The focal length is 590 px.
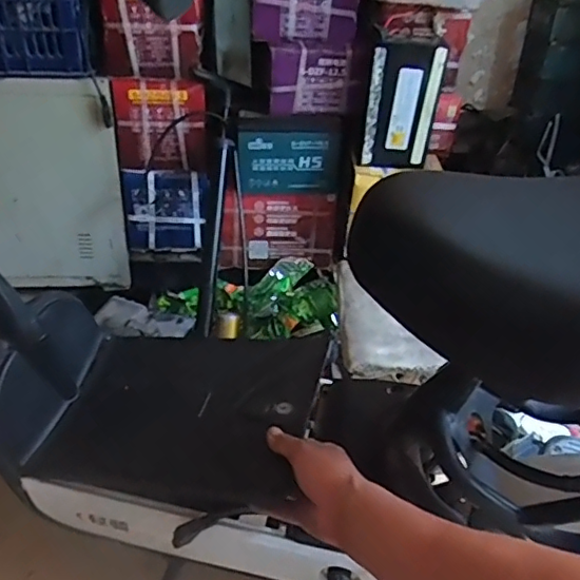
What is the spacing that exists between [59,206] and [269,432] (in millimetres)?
885

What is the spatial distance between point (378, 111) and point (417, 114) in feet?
0.26

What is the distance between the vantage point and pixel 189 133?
1.24 meters

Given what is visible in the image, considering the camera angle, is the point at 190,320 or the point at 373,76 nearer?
the point at 373,76

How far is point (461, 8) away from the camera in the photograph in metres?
1.08

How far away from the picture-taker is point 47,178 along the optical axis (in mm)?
1262

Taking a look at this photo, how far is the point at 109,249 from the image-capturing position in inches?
53.94

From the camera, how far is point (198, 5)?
1.13 metres

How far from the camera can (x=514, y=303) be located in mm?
423

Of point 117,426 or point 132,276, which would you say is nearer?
point 117,426

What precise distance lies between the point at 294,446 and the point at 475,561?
9.27 inches

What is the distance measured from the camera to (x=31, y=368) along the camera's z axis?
0.71m

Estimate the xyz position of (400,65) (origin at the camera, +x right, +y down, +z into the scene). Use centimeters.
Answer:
(20.2, -41.2, 108.5)

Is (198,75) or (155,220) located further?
(155,220)

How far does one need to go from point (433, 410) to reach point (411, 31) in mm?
830

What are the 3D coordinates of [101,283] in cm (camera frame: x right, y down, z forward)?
(-44.9, -1.6, 140.9)

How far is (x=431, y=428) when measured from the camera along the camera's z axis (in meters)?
0.60

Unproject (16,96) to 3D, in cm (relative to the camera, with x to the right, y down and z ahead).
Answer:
(-53.8, -38.0, 116.1)

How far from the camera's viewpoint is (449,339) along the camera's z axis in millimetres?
457

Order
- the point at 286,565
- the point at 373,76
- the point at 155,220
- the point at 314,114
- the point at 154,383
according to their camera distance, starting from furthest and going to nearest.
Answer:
the point at 155,220, the point at 314,114, the point at 373,76, the point at 154,383, the point at 286,565

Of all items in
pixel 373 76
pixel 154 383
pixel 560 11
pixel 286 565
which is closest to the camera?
pixel 286 565

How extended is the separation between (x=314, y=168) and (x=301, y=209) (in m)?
0.11

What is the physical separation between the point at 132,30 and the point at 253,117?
27.8 centimetres
